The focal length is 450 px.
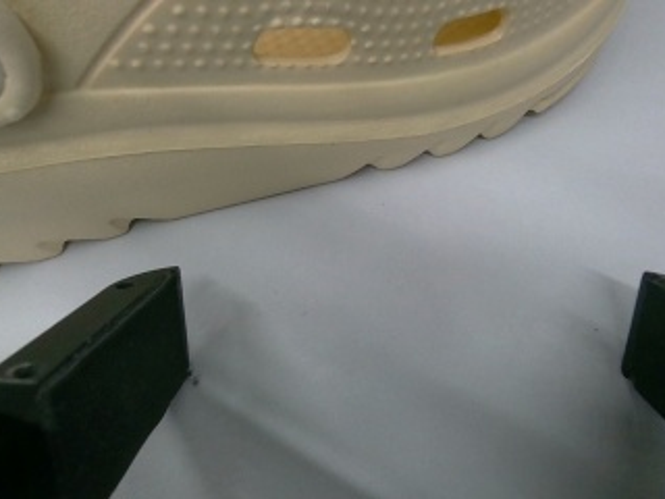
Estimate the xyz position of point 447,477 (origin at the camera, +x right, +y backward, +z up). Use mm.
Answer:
(28, -107, -55)

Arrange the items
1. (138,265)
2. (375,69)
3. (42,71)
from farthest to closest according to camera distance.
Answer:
(138,265), (375,69), (42,71)

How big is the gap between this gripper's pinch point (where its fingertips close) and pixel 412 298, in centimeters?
2.0

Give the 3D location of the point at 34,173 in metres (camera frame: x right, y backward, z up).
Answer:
(-0.074, -0.116, 0.019)

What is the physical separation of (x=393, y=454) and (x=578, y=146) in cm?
11.8

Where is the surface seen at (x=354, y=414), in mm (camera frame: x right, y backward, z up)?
(6, -116, -43)

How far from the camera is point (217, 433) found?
0.116 m

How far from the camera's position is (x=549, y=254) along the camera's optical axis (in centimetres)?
13.2

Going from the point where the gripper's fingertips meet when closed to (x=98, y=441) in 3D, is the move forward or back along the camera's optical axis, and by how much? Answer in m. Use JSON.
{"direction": "back", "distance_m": 0.043}

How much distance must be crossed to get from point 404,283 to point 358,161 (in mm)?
41

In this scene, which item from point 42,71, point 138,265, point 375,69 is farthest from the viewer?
point 138,265

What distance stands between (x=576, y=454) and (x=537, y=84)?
0.110 m

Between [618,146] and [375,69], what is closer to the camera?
[375,69]

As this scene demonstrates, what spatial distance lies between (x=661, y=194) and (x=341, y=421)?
0.406ft

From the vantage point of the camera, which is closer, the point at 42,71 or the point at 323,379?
the point at 42,71

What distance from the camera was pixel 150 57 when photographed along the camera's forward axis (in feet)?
0.324

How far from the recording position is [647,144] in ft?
0.487

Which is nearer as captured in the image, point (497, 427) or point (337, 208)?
point (497, 427)

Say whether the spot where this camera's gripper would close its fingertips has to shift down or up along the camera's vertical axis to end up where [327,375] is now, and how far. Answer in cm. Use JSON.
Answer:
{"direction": "down", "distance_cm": 2.5}

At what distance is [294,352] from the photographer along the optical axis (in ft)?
0.408

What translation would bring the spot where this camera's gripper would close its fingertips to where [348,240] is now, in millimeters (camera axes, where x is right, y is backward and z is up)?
(-10, -27, 11)

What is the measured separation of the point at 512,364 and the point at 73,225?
0.130m

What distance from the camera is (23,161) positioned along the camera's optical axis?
0.366 ft

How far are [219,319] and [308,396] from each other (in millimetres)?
34

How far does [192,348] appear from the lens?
12.7cm

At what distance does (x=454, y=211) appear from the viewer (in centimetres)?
14.1

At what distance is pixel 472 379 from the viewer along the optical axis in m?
0.117
